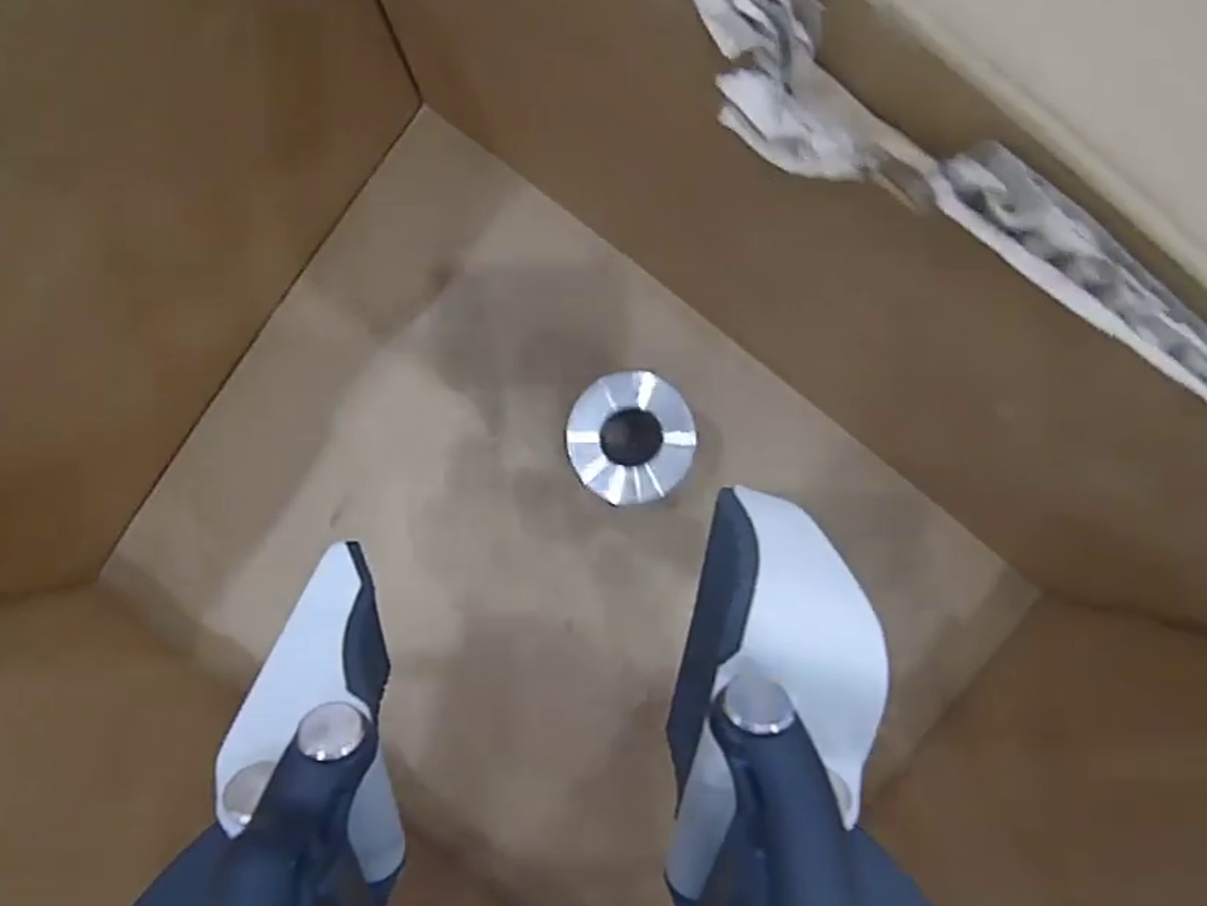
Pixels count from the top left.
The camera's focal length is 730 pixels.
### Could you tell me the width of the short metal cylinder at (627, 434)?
4 centimeters

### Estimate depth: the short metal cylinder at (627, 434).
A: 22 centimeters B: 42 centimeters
A

